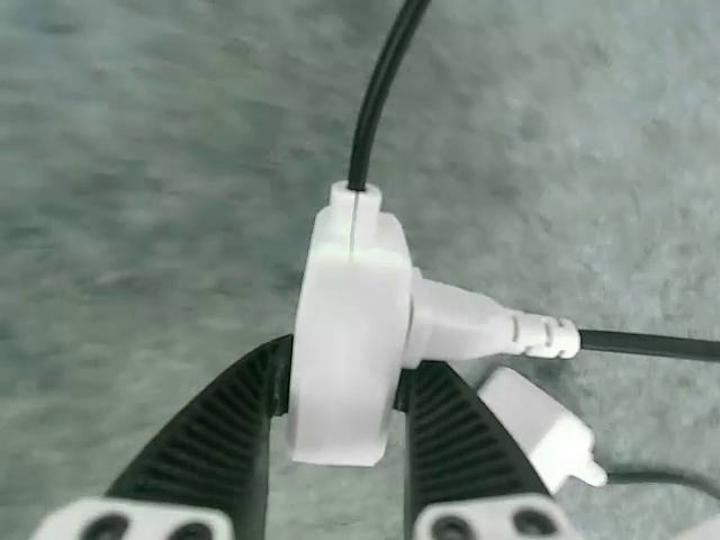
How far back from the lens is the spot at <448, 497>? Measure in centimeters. Depth: 8 cm.
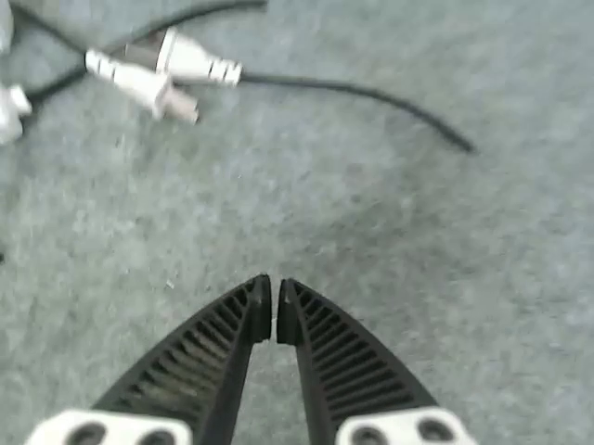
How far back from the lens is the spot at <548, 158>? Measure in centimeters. Depth: 22 cm.
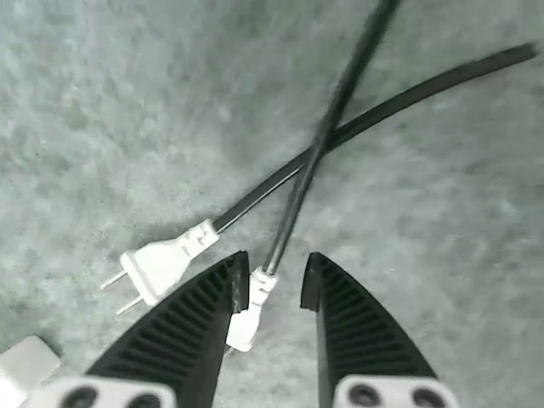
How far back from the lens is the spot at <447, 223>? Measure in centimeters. Depth: 15 cm.
